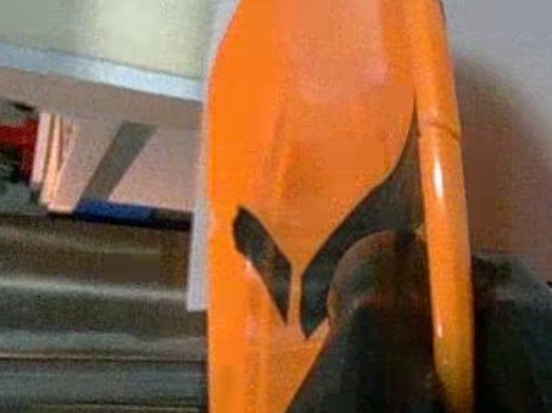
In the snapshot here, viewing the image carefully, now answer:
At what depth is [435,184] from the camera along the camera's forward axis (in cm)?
7.0

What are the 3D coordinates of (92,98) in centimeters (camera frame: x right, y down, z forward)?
(-14.0, -8.3, 58.0)

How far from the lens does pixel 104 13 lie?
0.564 metres

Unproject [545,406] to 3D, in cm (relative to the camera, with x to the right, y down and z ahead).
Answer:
(2.3, 1.8, 5.9)

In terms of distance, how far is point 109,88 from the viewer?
0.565 meters

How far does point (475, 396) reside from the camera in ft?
0.213

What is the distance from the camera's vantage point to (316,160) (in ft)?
0.520

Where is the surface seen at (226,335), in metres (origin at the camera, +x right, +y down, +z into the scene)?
(-0.015, 0.042, 0.236)

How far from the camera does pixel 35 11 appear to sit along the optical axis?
55.2 centimetres

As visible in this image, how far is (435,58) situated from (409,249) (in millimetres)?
21

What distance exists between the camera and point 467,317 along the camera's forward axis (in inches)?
2.62

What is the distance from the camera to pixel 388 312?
70 millimetres

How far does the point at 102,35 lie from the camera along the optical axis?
22.14 inches
